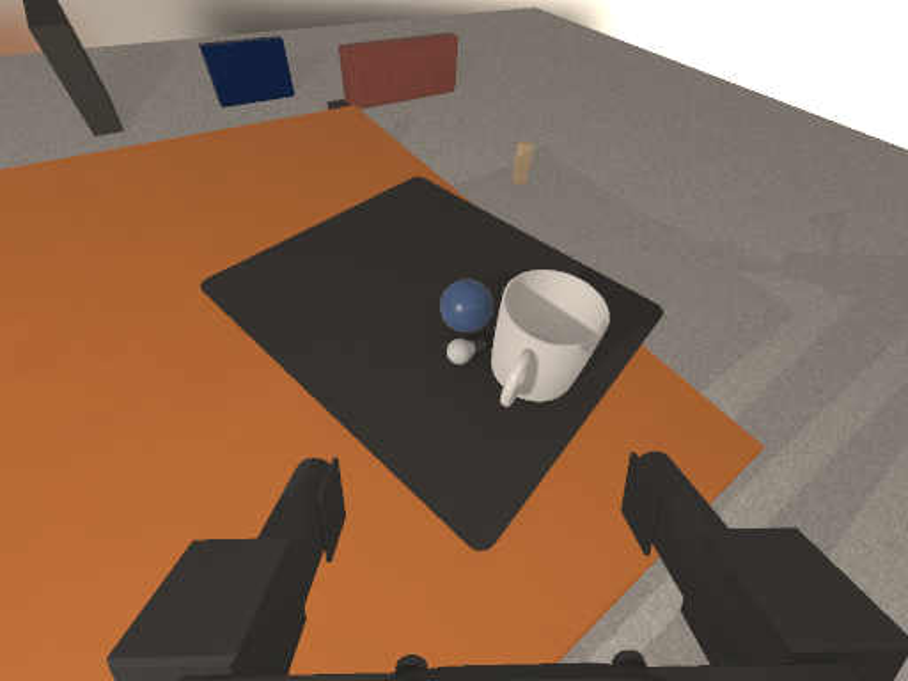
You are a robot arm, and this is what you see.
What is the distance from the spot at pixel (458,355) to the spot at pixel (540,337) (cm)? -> approx. 10.2 centimeters
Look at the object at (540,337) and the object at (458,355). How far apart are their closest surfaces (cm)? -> approx. 0.7 centimeters
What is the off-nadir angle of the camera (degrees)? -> approx. 39°
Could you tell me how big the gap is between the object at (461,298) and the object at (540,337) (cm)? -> approx. 1.5 centimeters
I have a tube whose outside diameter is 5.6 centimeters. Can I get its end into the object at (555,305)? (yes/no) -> yes
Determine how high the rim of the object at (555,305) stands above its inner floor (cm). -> approx. 8.7 centimeters
